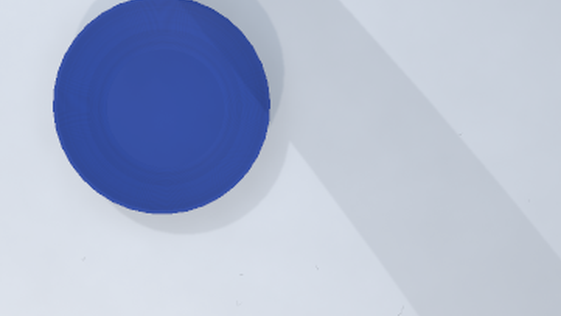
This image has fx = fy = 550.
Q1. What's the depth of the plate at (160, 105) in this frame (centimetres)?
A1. Around 45.7 cm.

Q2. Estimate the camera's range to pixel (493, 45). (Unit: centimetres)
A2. Around 48.1 cm.

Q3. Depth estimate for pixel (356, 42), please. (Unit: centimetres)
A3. Around 47.4 cm.

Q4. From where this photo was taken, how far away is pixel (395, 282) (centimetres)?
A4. Around 47.1 cm.

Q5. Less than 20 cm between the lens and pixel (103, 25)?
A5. No.

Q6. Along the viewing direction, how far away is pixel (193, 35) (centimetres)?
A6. Around 45.3 cm.

